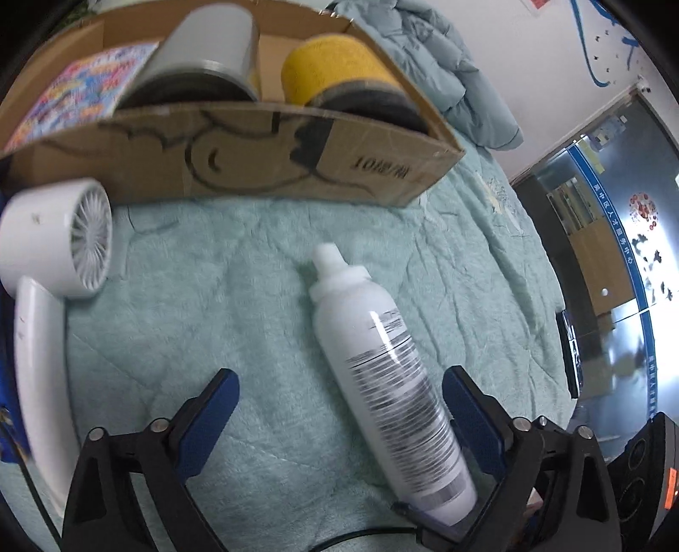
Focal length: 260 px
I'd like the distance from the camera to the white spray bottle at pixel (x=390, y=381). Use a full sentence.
From the look of it, the white spray bottle at pixel (x=390, y=381) is 0.108 m from the camera.

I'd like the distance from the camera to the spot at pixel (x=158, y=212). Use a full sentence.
From the look of it, the spot at pixel (x=158, y=212) is 0.118 m from the camera.

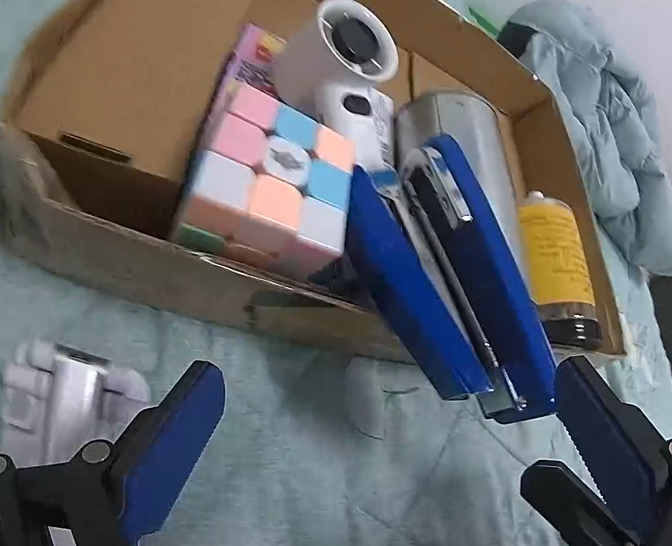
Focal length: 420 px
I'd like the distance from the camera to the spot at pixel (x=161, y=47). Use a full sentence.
From the look of it, the spot at pixel (x=161, y=47) is 0.165 m from the camera.

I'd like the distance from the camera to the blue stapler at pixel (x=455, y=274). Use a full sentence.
From the look of it, the blue stapler at pixel (x=455, y=274) is 0.168 m from the camera.

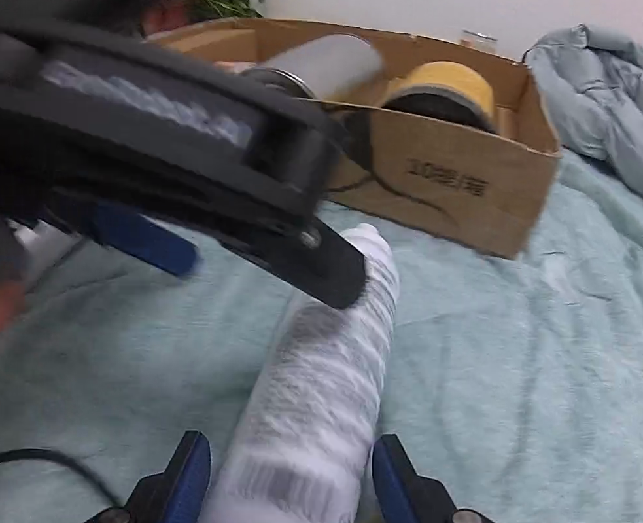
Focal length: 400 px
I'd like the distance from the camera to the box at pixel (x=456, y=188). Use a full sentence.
From the look of it, the box at pixel (x=456, y=188) is 0.223 m from the camera.

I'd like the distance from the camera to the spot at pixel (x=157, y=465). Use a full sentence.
From the look of it, the spot at pixel (x=157, y=465) is 0.123 m from the camera.

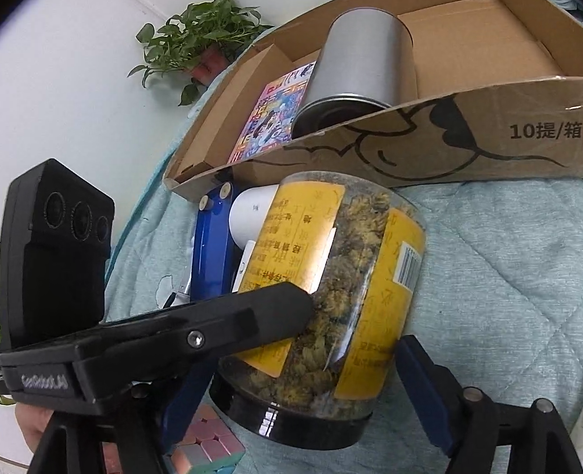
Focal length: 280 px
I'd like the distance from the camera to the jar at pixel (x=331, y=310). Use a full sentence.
From the look of it, the jar at pixel (x=331, y=310) is 0.097 m from the camera.

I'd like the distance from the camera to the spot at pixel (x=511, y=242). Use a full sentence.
From the look of it, the spot at pixel (x=511, y=242) is 0.117 m from the camera.

